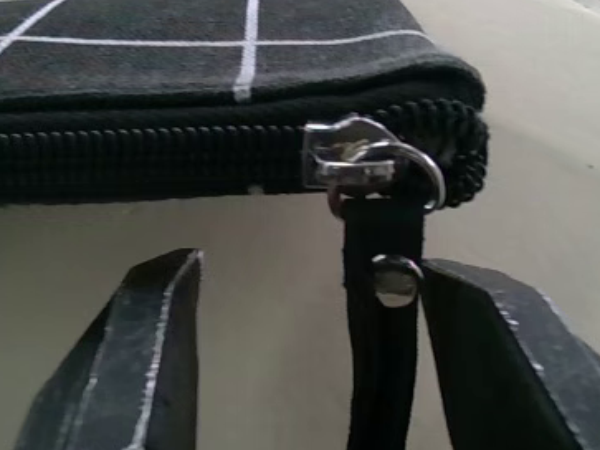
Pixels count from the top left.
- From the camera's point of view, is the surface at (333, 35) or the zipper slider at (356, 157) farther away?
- The surface at (333, 35)
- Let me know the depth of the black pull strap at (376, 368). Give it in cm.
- Approx. 8.9 centimetres
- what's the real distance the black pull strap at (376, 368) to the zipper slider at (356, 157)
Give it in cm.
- Approx. 2.8 centimetres
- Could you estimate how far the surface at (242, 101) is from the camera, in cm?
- Approx. 8.9 centimetres
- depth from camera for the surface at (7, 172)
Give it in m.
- Approx. 0.086 metres
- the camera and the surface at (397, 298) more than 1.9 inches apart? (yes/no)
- Yes
